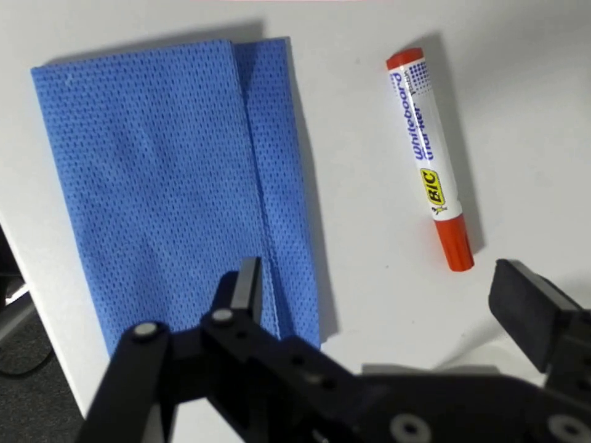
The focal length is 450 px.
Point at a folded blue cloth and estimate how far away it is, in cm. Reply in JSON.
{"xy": [157, 178], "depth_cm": 25.5}
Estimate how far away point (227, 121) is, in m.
0.250
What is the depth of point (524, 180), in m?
0.285
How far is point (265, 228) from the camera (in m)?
0.271
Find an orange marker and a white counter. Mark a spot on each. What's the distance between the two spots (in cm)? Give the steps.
Orange marker: at (428, 148), depth ≈ 25.4 cm
White counter: at (356, 184), depth ≈ 27.4 cm
Offset across the image ≈ 4.2 cm
Depth offset = 27.4 - 25.4 = 2.0 cm
Straight-line distance = √(offset across the image² + depth offset²) = √(4.2² + 2.0²) = 4.7 cm
